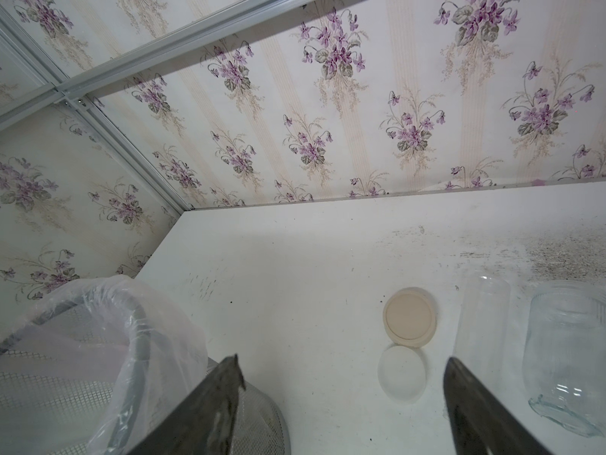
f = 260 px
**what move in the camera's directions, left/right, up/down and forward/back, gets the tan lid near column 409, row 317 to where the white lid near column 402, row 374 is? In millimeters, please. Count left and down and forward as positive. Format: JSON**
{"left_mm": 22, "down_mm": 63, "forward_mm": -41}

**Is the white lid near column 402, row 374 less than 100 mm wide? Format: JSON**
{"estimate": true}

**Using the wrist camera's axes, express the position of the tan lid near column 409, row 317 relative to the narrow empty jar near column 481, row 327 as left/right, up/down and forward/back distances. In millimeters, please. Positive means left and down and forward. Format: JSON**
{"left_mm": 94, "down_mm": -3, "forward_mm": 33}

